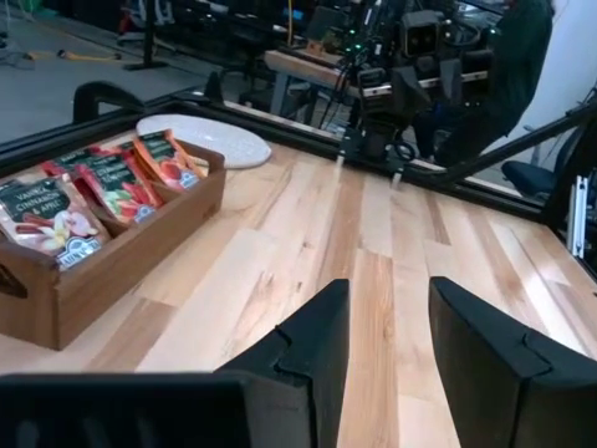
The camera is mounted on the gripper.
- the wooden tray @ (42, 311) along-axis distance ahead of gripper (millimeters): 108
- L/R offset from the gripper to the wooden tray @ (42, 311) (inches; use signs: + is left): 7.7
